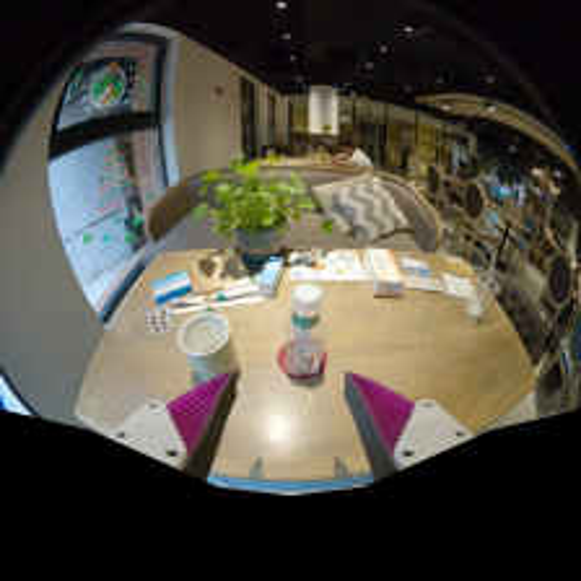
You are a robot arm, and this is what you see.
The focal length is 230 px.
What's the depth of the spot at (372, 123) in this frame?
Approx. 4.507 metres
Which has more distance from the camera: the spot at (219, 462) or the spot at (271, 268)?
The spot at (271, 268)
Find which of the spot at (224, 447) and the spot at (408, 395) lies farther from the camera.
The spot at (408, 395)
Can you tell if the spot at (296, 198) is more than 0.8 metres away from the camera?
No
